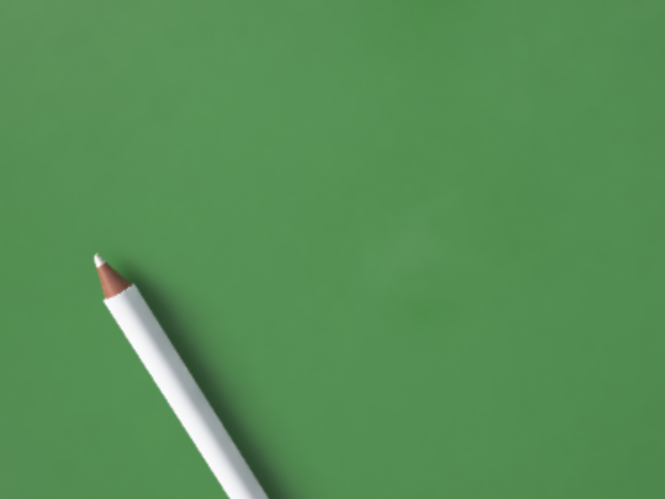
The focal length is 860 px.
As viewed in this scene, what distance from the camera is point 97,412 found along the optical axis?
22.7cm

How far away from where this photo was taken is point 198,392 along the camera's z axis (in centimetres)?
21.7

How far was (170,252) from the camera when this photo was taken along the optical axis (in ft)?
0.699

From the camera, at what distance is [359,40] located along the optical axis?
0.195 m

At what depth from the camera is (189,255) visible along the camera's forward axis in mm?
213

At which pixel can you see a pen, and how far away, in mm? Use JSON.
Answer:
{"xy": [225, 460], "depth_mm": 218}

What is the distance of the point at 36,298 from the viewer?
0.220 meters
